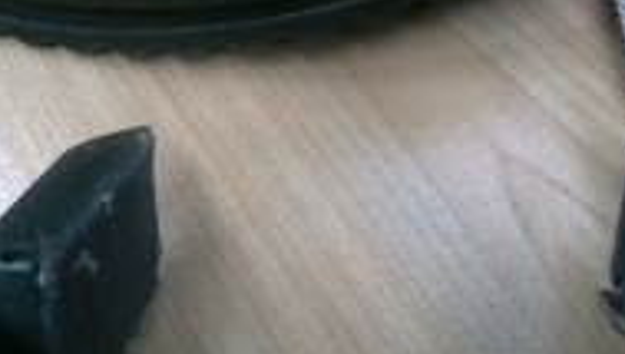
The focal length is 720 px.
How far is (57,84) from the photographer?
0.122m

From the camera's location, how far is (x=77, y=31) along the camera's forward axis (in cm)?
11.9

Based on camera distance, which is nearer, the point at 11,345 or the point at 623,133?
the point at 11,345

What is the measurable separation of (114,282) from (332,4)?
5.9 cm

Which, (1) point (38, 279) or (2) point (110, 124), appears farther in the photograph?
(2) point (110, 124)

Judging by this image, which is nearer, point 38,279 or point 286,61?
point 38,279

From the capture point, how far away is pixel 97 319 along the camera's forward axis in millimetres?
72

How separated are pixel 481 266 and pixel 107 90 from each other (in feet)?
0.222

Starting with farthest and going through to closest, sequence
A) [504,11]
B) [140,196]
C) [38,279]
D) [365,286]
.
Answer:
[504,11], [365,286], [140,196], [38,279]

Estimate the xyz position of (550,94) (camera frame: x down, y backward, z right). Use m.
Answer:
(-0.014, -0.120, 0.040)

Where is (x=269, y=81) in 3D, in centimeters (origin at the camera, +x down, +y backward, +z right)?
(-1.6, -12.2, -0.7)

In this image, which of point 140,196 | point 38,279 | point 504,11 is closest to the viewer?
point 38,279

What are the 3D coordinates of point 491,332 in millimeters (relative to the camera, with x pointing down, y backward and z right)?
(22, -102, 25)

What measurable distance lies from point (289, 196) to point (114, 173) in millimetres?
39

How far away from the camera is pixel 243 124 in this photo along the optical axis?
118mm

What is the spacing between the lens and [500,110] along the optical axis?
11.9cm

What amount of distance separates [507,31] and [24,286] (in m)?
0.094

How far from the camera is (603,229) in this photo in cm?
10.9

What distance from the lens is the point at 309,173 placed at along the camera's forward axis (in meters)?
0.114

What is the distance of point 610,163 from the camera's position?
0.114 meters

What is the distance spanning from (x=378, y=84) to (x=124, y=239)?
0.058 m

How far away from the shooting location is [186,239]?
10.9 cm
